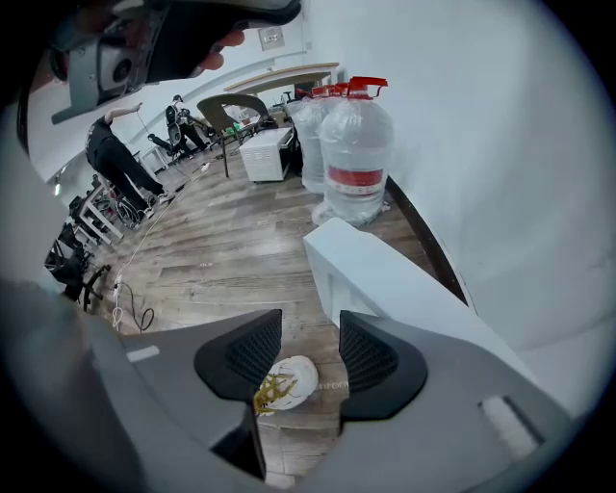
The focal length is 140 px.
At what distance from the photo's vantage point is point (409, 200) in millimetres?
555

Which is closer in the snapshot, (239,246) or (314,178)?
(239,246)

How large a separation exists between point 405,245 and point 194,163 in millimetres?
3062

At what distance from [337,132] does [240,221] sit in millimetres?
630

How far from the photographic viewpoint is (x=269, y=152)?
75.0cm

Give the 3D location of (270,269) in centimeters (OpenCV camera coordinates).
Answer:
(-14.6, 10.5, 54.3)

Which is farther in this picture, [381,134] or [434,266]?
[434,266]

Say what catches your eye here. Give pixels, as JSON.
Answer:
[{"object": "door", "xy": [385, 279]}]

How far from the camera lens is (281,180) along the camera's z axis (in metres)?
0.929

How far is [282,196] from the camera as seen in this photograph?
2.678 ft

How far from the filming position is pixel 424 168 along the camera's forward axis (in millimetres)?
419

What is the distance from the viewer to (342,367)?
32.1cm

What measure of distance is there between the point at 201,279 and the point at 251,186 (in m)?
0.702

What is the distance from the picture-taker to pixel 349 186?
1.578 ft

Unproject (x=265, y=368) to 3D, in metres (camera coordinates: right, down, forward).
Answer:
(-0.029, 0.083, 0.076)

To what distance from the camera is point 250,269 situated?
55.5 cm

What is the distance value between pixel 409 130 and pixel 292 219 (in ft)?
2.121

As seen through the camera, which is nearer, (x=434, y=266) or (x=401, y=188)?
(x=434, y=266)
